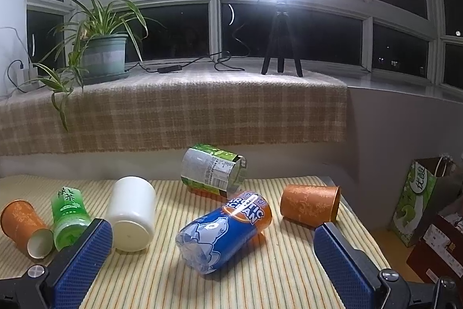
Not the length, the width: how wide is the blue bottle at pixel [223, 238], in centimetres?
6.1 centimeters
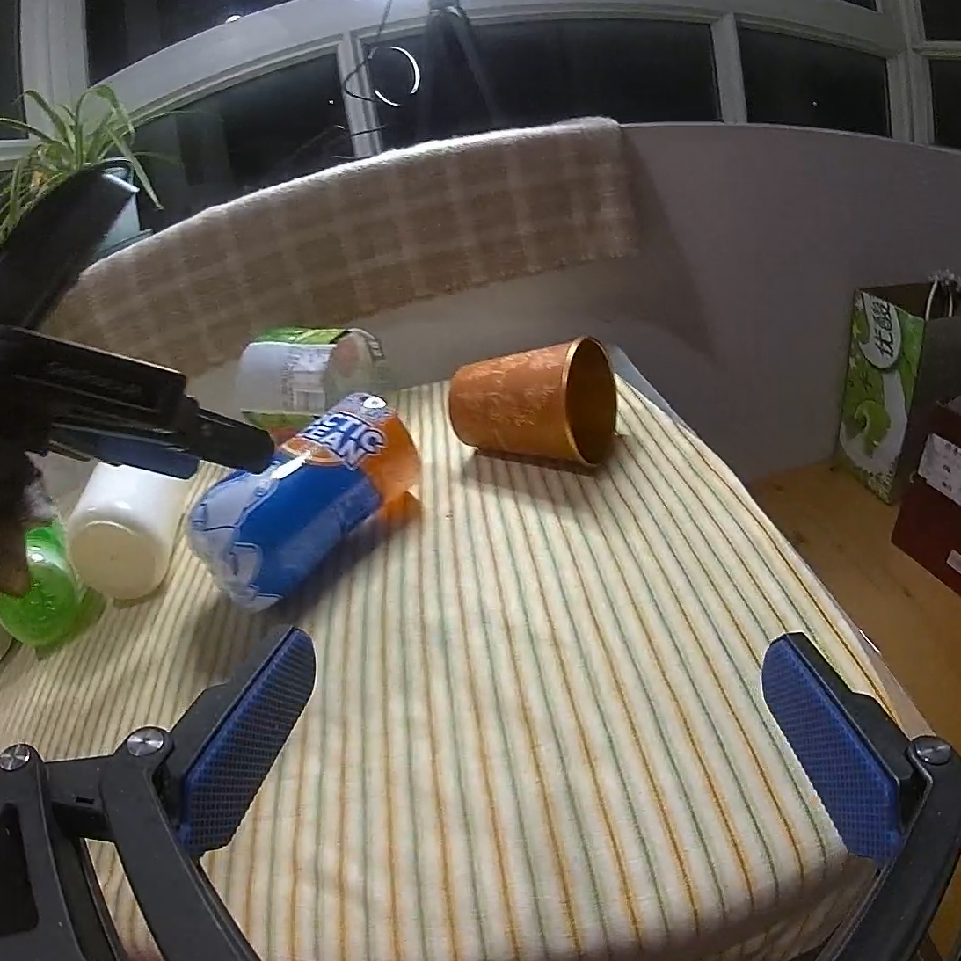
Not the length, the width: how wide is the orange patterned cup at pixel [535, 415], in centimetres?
6.6 centimeters
